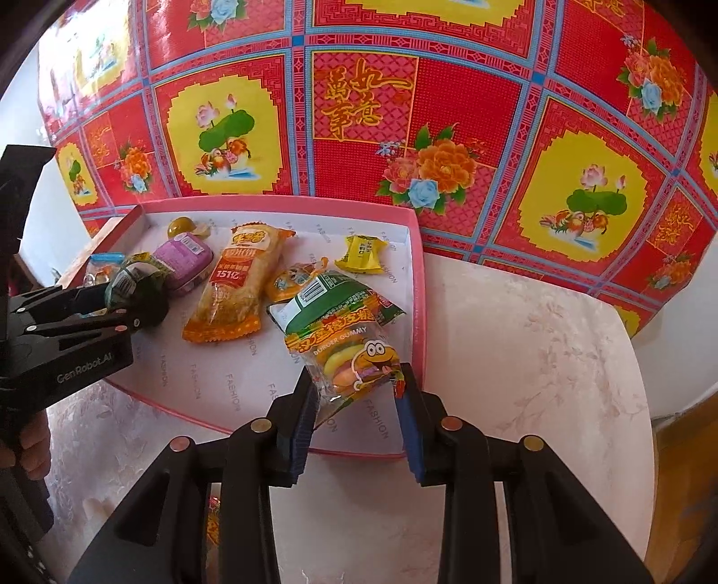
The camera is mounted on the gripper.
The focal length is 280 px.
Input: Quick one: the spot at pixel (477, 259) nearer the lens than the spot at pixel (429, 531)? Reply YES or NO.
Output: NO
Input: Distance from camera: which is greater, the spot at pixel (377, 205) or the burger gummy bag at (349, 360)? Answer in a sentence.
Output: Comparing the burger gummy bag at (349, 360) and the spot at pixel (377, 205), the more distant object is the spot at pixel (377, 205).
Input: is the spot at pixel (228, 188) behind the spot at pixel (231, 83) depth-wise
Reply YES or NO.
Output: YES
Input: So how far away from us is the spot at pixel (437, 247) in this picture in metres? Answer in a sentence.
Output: Looking through the camera, the spot at pixel (437, 247) is about 0.219 m away.
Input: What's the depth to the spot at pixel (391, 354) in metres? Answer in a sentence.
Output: Measured from the camera, the spot at pixel (391, 354) is 0.105 m away.
